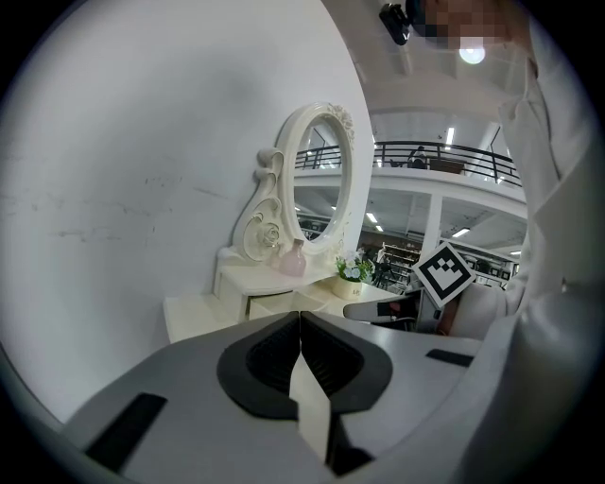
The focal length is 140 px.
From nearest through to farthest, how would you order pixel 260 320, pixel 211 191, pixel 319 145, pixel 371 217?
pixel 260 320, pixel 211 191, pixel 319 145, pixel 371 217

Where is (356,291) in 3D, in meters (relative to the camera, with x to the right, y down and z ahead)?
(0.228, 0.199, 0.534)

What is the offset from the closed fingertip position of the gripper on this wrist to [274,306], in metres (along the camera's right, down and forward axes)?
(-0.063, 0.087, 0.180)

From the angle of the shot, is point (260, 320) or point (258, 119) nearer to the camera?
point (260, 320)

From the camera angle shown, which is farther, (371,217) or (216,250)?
(371,217)

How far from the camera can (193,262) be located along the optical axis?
0.279m

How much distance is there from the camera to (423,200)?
2564 mm

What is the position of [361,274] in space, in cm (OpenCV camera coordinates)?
(23.1, 12.2, 50.5)

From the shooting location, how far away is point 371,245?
14.762 ft

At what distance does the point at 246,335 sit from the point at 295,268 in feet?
1.044

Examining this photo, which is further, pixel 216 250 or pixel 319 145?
pixel 319 145

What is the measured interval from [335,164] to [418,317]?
2.447 feet

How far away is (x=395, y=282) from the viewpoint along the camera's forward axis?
3.221 meters

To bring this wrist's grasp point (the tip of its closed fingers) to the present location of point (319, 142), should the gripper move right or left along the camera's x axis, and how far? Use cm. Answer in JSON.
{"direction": "right", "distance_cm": 7.3}

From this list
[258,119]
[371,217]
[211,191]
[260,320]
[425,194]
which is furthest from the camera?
[371,217]

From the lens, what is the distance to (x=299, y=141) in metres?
0.379

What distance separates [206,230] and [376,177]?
11.351 ft

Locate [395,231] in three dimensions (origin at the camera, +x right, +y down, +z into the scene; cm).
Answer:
(321.3, -37.5, 426.7)

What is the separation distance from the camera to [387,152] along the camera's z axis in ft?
9.639

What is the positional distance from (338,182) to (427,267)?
0.710m

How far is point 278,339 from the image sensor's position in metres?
0.076

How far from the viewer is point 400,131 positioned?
2.887 metres

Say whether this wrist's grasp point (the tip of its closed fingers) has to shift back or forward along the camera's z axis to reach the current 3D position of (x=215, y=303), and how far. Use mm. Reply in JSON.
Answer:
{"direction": "forward", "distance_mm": 181}

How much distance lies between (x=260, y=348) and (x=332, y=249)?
2.226 ft

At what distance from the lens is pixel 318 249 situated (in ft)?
1.990

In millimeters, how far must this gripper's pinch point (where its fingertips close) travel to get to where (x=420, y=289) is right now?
147

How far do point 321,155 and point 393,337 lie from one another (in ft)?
2.238
